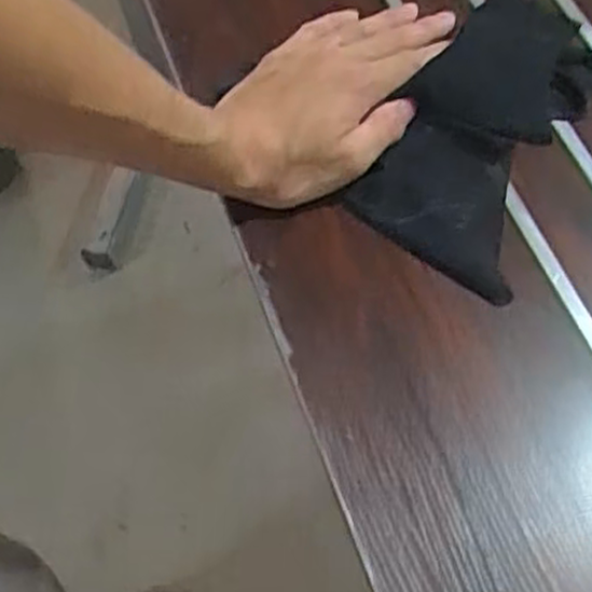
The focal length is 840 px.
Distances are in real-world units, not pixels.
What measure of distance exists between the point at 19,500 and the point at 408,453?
111.4 cm

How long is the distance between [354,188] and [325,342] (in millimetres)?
95

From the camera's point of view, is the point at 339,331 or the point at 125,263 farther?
the point at 125,263

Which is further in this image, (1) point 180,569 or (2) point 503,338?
(1) point 180,569

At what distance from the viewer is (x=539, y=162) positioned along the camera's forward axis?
47.3 cm

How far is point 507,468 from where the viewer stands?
1.272 feet

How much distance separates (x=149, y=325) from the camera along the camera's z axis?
153.2 cm

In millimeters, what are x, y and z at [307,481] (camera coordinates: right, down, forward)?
(17, 259, 1157)

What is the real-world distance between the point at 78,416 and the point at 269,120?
103.8 cm

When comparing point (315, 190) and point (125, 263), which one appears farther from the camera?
point (125, 263)

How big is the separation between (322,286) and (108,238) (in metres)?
1.100

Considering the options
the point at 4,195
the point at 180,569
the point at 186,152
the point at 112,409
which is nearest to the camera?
the point at 186,152

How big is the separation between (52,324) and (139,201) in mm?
327

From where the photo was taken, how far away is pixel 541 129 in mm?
474

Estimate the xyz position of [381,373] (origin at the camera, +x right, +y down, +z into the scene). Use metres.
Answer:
(0.043, 0.039, 0.416)

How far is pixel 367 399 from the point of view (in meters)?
0.410

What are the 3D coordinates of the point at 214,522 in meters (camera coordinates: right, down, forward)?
(-0.121, 0.336, 1.236)

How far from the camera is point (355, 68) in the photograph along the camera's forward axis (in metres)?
0.468

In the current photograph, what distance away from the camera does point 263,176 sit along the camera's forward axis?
457 mm

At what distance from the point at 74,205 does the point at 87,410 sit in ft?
1.226

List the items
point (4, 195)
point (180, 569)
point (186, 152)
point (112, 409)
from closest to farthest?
1. point (186, 152)
2. point (180, 569)
3. point (112, 409)
4. point (4, 195)

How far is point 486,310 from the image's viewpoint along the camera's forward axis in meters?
0.430

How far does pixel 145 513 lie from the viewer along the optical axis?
1.293m
